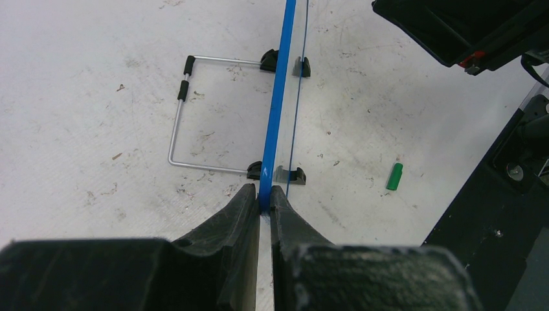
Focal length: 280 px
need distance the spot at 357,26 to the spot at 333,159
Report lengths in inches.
9.6
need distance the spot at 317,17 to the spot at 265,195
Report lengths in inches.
16.4
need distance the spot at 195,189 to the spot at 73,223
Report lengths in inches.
5.3
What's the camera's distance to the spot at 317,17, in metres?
0.456
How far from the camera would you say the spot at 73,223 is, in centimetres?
30.2
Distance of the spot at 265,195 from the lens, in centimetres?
13.0
